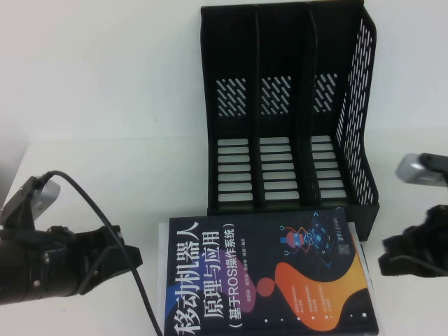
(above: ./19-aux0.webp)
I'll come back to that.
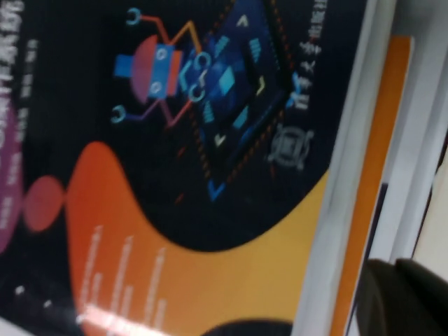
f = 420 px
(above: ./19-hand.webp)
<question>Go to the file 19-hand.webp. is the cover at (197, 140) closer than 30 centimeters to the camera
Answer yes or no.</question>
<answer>Yes.</answer>
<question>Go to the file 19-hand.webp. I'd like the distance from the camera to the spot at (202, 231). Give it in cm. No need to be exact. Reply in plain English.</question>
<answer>About 17 centimeters.</answer>
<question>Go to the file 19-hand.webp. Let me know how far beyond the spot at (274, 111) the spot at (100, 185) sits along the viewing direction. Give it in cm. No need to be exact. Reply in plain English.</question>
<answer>The gap is 3 centimeters.</answer>
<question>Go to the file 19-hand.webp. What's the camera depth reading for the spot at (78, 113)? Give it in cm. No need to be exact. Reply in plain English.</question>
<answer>The spot at (78, 113) sits about 19 centimeters away.</answer>
